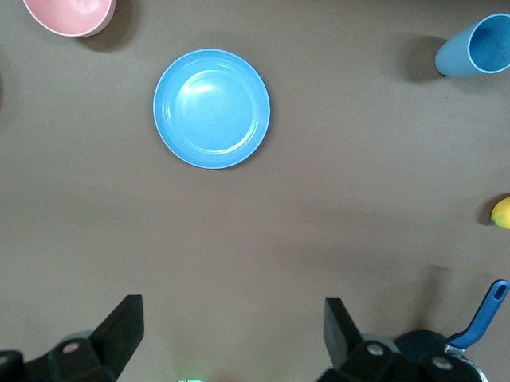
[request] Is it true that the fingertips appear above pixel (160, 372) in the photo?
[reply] yes
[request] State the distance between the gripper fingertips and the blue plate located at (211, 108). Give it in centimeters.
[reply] 44
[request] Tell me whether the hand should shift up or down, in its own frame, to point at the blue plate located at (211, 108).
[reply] up
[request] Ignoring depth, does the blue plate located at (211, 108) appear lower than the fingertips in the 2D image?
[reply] no
